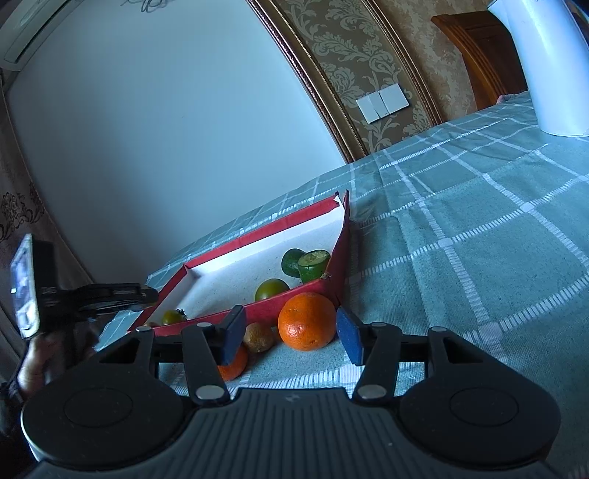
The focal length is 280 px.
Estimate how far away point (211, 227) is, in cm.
103.5
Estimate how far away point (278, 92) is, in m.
0.86
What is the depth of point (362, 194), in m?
0.43
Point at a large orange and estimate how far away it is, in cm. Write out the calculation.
Location: (307, 316)
Endpoints: (306, 292), (306, 350)
Apparent size = 350 - 292 = 58 px
Physical size: about 4.2 cm
Distance from the camera = focal length * physical size / apparent size = 280 * 4.2 / 58 = 20.3 cm
